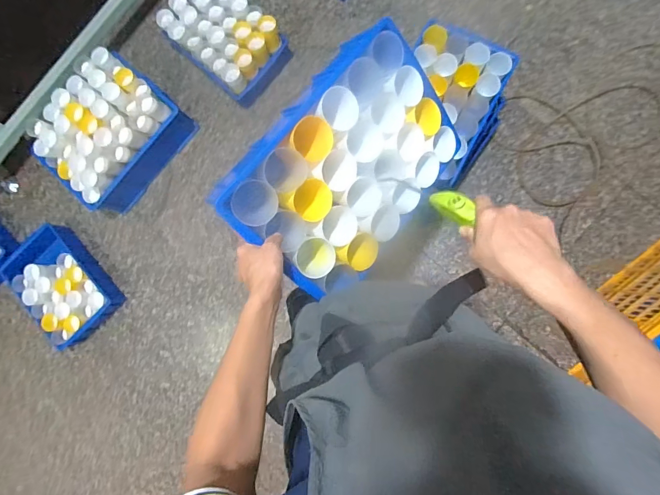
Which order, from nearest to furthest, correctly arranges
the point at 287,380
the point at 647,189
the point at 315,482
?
the point at 315,482 → the point at 287,380 → the point at 647,189

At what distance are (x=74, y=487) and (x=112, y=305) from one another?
65.8cm

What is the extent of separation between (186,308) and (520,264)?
124.9 centimetres

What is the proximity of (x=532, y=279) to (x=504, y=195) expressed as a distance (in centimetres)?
102.1

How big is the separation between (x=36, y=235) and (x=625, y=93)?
206.1 cm

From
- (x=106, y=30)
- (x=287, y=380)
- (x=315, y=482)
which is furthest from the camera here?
(x=106, y=30)

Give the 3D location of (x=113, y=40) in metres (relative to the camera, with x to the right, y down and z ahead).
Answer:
(-0.806, -0.771, 1.415)

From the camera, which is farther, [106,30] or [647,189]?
[106,30]

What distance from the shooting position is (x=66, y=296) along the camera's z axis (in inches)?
51.24

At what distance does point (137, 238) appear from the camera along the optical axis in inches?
55.09

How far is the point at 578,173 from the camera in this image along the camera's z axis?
1.20 metres

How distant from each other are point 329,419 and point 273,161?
0.45 metres

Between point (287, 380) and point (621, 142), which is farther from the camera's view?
point (621, 142)

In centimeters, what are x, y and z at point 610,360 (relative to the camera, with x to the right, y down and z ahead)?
(23.9, 9.6, 32.0)

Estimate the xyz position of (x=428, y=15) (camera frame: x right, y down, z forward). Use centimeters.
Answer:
(34.5, -81.5, 132.3)

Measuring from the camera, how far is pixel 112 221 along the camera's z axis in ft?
4.59

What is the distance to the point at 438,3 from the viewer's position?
4.346ft

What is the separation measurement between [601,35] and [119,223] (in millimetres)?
1768

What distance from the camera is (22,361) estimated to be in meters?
1.42

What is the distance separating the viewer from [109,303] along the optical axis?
1.34m

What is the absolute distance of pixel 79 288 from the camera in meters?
1.30

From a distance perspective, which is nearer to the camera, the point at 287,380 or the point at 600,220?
the point at 287,380

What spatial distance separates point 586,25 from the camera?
119.2 cm
